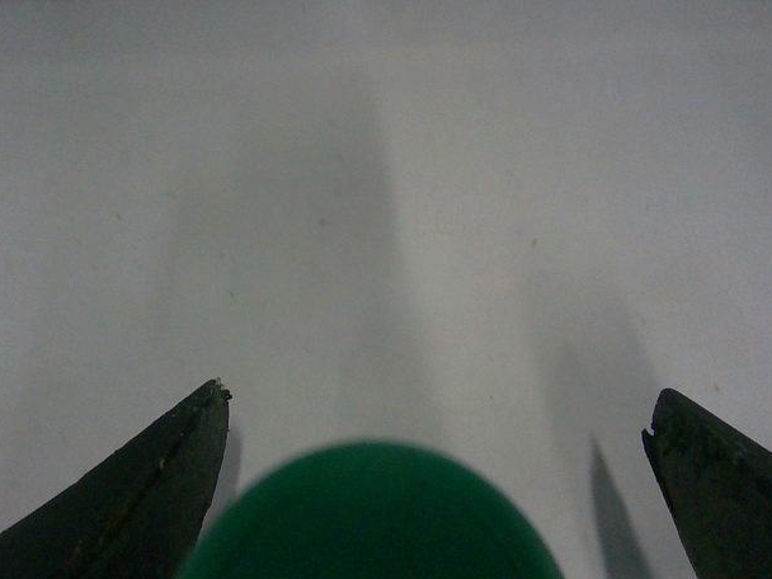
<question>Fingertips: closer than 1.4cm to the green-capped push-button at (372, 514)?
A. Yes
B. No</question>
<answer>B</answer>
